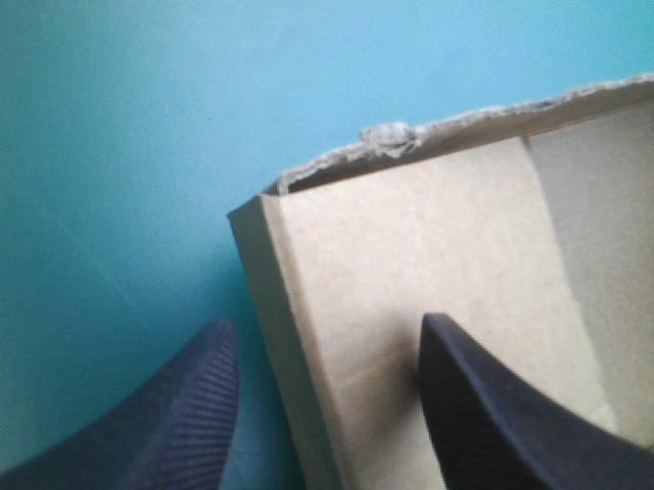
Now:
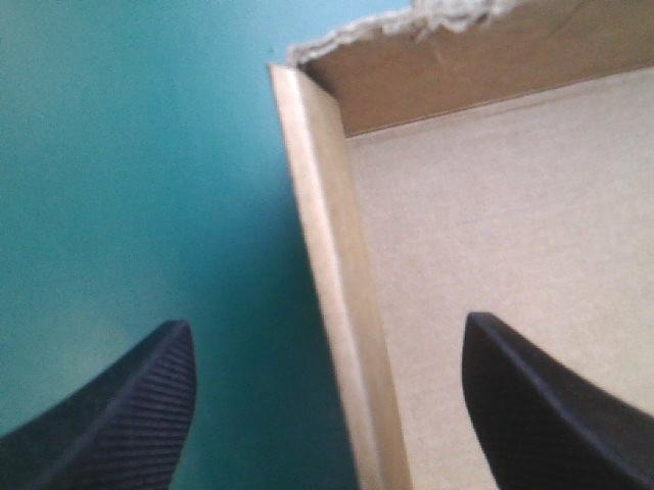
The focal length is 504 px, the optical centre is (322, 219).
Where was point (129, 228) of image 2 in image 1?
[111, 209]
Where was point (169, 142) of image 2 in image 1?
[142, 159]
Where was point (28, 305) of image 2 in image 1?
[35, 256]
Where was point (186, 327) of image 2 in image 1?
on the gripper
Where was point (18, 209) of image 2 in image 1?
[36, 194]
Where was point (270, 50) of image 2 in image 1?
[208, 113]
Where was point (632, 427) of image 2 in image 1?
on the gripper
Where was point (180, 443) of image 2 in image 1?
on the gripper
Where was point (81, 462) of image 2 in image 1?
on the gripper
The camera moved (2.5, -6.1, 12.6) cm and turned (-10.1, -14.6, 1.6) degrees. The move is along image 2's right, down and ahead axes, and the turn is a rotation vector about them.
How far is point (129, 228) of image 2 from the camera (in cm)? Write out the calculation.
Match in image 1: (111, 209)
Lens distortion: small
Without the rotation = (111, 209) rotated by (10.1, 14.6, -1.6) degrees = (247, 126)
Shift in x = 247 - 129 = 118 px
Pixels from centre = 247 - 322 = -75 px
Depth = (focal length · move right - pixels from centre · move ahead) / shift = (504 · 2.5 - (-75) · 12.6) / 118 = (1260 - (-945)) / 118 = 2205 / 118 = 18.7 cm
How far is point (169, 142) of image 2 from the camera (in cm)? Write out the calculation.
Match in image 1: (142, 159)
Lens distortion: small
Without the rotation = (142, 159) rotated by (10.1, 14.6, -1.6) degrees = (271, 75)
Shift in x = 271 - 169 = 102 px
Pixels from centre = 271 - 322 = -51 px
Depth = (focal length · move right - pixels from centre · move ahead) / shift = (504 · 2.5 - (-51) · 12.6) / 102 = (1260 - (-642.6)) / 102 = 1902.6 / 102 = 18.7 cm
